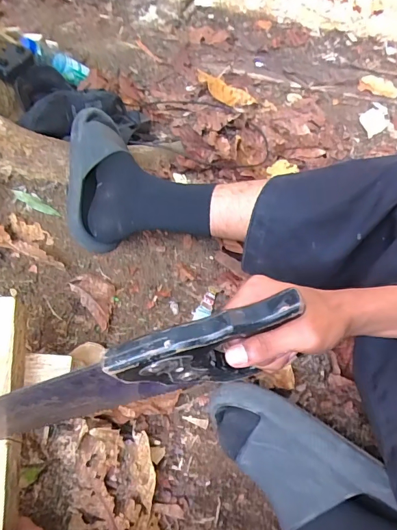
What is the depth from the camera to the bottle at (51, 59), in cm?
106.2
